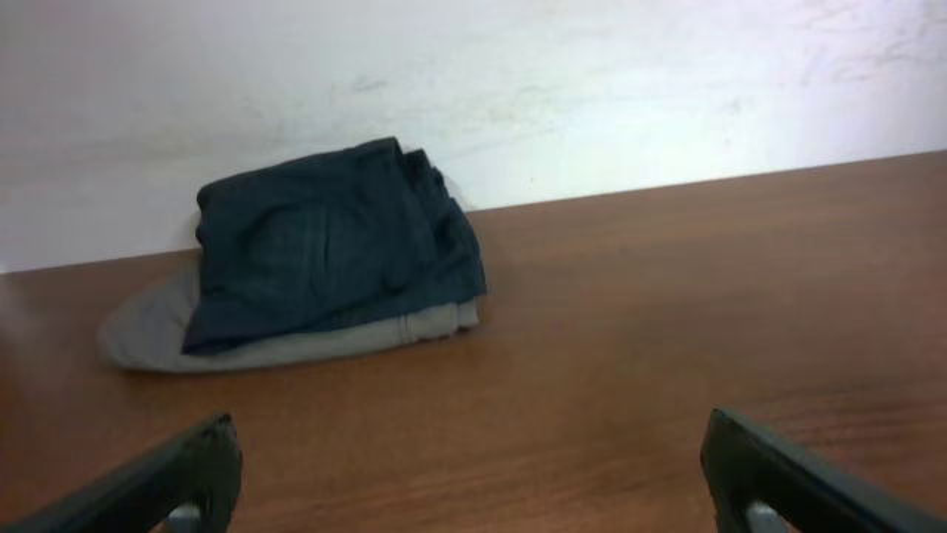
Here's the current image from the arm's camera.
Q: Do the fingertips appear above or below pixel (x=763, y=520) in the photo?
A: above
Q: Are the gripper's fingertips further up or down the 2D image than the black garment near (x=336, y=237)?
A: down
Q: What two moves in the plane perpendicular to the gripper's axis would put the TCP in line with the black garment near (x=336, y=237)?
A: left by 127mm and down by 98mm
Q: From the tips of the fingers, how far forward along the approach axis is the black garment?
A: about 338mm
